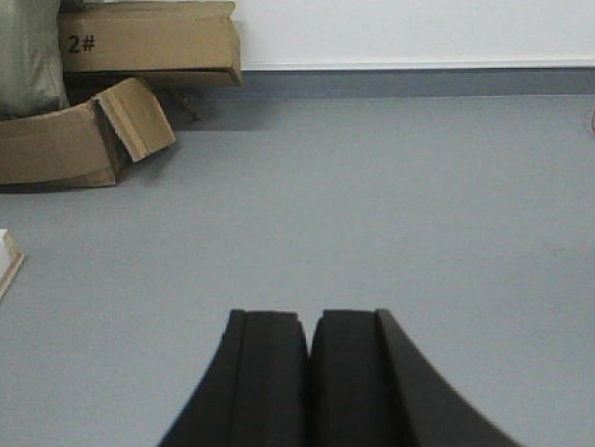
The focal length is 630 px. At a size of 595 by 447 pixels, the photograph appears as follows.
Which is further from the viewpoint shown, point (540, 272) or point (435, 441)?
point (540, 272)

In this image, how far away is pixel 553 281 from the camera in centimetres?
145.6

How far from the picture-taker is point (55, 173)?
175.4 cm

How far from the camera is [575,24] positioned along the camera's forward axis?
80.47 inches

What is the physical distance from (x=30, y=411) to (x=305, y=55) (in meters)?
1.41

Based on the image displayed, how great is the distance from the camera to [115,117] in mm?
1719

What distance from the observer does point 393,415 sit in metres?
0.10

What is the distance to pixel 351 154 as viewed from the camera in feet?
6.31

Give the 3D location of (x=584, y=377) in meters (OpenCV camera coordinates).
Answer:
(0.551, 0.295, 1.240)

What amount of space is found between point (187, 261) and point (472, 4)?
1.24 m

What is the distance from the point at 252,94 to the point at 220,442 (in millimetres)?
2200

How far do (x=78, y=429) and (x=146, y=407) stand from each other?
121mm

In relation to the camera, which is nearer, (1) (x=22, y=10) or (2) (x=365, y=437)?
(2) (x=365, y=437)

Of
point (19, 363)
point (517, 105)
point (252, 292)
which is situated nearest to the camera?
point (19, 363)

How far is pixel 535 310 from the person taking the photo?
1.39m

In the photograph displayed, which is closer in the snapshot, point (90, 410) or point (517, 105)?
point (90, 410)

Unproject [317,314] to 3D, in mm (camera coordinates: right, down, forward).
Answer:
(41, 183, 1294)

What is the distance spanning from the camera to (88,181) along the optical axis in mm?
1804

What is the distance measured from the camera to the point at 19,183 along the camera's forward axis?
1.83m

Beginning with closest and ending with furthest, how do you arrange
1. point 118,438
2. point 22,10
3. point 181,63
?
point 118,438, point 22,10, point 181,63

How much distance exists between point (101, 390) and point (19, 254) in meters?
0.50

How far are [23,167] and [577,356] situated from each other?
56.46 inches

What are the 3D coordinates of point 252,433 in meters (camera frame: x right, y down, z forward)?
(-0.006, 0.030, 0.095)
